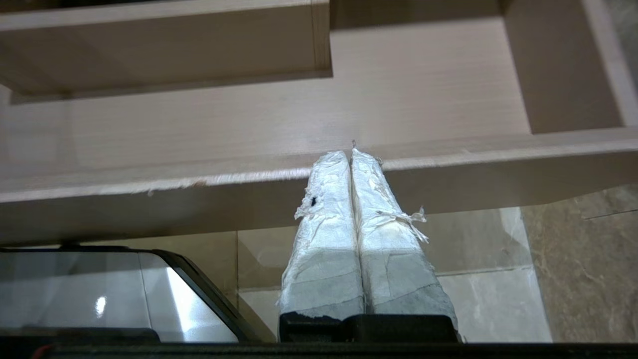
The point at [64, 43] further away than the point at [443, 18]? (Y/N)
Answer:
N
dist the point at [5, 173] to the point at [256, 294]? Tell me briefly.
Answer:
About 16.3 inches apart.
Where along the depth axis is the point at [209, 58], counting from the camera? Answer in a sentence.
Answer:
The depth is 15.4 inches.
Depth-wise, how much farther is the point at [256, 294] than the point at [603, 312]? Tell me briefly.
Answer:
Close to 5.6 inches.
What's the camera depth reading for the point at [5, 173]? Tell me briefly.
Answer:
Roughly 16.3 inches from the viewpoint.
